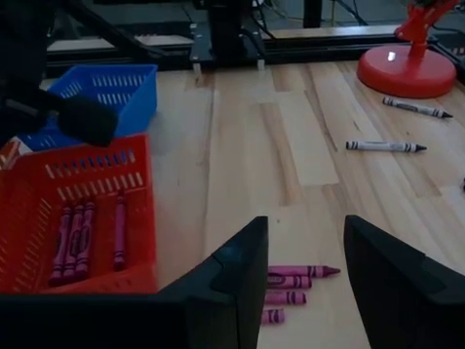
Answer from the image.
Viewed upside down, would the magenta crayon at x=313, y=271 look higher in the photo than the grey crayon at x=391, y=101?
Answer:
Yes.
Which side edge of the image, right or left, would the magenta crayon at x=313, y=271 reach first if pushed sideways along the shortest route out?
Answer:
Right.
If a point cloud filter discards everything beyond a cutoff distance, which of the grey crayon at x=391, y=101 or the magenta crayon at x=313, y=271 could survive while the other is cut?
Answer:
The magenta crayon.
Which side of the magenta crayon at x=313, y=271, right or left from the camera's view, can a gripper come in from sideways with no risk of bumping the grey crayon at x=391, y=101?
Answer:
Left.
